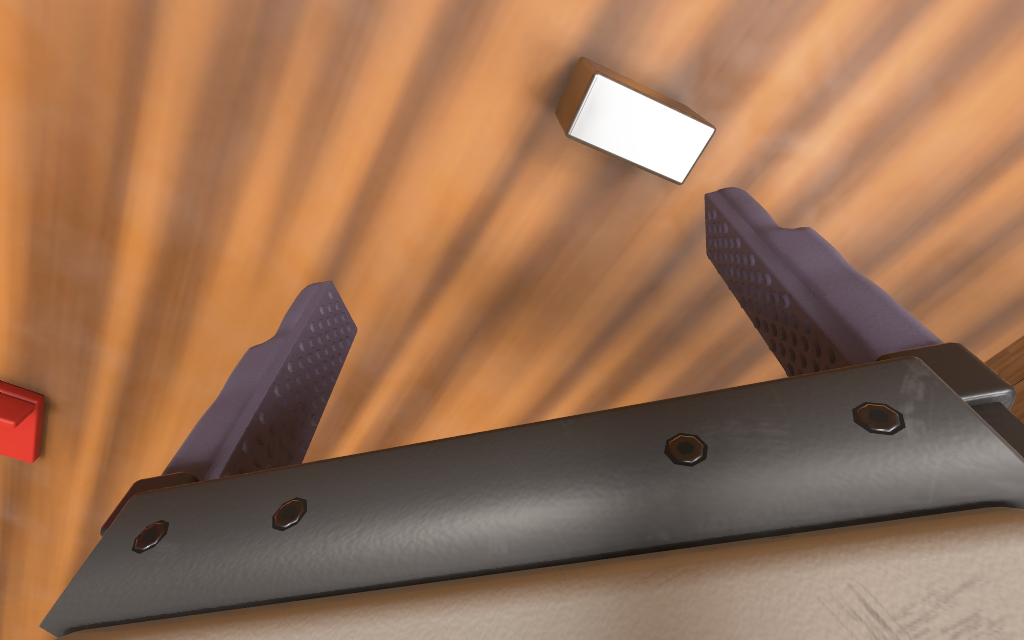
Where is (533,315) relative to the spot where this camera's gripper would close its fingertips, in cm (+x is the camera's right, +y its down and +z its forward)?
(1.1, 1.3, 14.1)

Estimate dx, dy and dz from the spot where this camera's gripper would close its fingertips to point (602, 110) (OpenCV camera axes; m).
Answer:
(0.033, -0.064, 0.040)

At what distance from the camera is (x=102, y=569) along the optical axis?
0.066 meters

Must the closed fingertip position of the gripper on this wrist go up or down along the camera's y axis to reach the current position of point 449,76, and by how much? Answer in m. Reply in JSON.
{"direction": "up", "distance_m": 0.091}

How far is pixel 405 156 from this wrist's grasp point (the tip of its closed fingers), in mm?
120

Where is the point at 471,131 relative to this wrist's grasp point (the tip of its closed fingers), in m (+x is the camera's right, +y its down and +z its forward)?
(-0.020, -0.072, 0.082)

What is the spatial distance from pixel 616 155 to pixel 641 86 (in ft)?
0.110

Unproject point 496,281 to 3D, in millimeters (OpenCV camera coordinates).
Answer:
(-9, -21, 280)

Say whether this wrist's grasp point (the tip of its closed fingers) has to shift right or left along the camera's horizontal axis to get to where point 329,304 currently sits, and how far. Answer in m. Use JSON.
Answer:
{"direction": "left", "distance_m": 0.055}

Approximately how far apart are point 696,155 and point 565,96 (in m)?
0.060

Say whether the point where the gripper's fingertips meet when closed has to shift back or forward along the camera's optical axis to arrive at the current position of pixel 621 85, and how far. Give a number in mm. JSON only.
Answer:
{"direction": "forward", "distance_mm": 36}

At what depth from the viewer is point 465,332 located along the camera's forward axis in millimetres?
300

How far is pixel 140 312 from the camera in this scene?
11.46 inches

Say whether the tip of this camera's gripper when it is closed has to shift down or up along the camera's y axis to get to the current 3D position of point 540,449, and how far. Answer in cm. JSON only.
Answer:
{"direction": "down", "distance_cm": 3.2}

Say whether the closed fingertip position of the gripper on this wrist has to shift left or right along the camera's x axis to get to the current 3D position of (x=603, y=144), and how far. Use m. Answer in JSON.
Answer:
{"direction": "right", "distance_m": 0.035}

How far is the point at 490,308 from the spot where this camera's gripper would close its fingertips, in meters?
0.139

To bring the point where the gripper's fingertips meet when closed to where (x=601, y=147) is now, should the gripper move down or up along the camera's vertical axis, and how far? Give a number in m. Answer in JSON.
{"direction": "up", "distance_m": 0.053}

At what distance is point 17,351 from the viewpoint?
1.008 ft

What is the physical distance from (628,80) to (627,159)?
0.109ft

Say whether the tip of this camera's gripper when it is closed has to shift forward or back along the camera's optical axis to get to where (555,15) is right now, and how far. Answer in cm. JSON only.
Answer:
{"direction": "forward", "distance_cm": 5.5}
